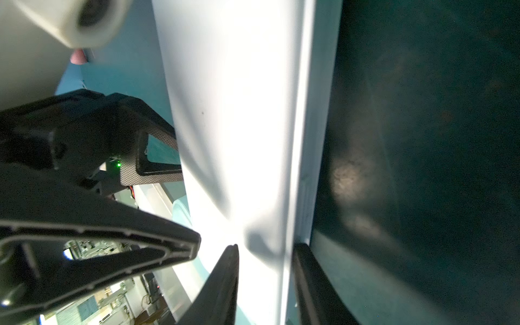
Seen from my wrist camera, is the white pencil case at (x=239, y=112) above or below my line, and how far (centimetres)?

up 7.0 centimetres

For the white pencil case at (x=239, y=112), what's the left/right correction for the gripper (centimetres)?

left 0.9 centimetres

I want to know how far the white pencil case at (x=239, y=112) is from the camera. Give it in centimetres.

roughly 7.3 centimetres

